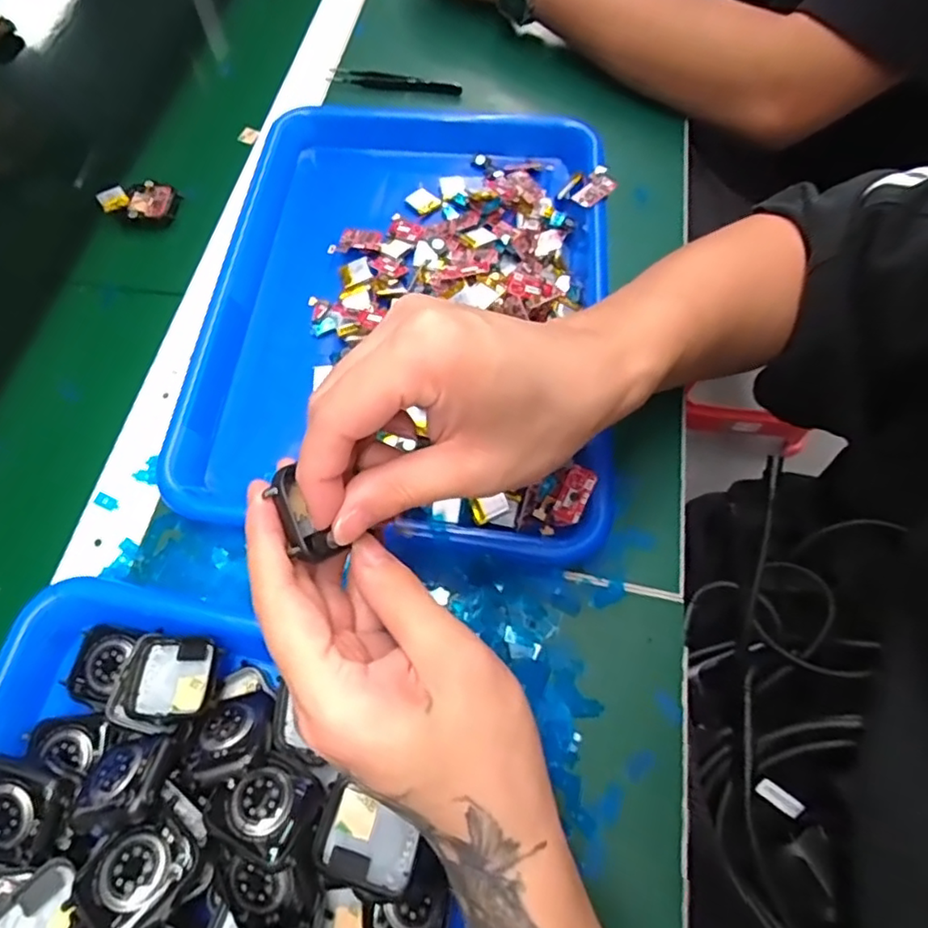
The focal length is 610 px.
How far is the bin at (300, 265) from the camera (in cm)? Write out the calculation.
Opposite edges: (420, 109), (423, 552)
Real span: about 29.8 cm
Span in pixels = sqrt((423 - 420)^2 + (552 - 109)^2) = 443 px
Distance from the camera = focal length * real span / span in pixels = 610 * 29.8 / 443 = 41.0 cm
